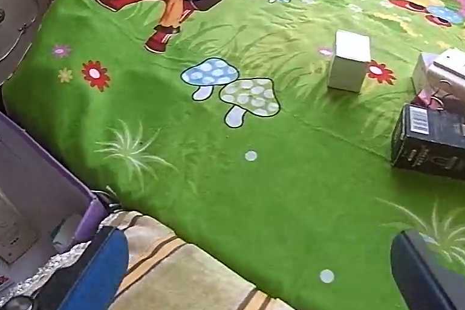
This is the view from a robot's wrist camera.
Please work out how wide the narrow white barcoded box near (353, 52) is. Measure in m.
0.036 meters

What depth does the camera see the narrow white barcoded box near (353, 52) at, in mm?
329 millimeters

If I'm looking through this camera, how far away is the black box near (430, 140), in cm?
26.5 centimeters

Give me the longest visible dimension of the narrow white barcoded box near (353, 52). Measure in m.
0.056 meters

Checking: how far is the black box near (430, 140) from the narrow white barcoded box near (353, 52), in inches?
4.4 inches

